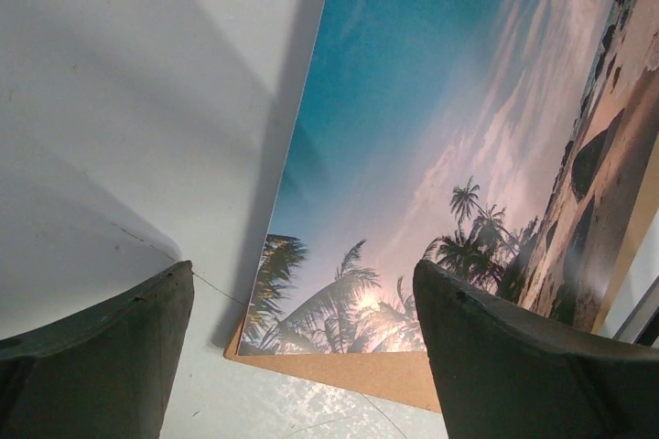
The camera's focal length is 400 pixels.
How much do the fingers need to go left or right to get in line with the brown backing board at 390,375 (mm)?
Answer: right: 48
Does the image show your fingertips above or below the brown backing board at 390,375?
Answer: above
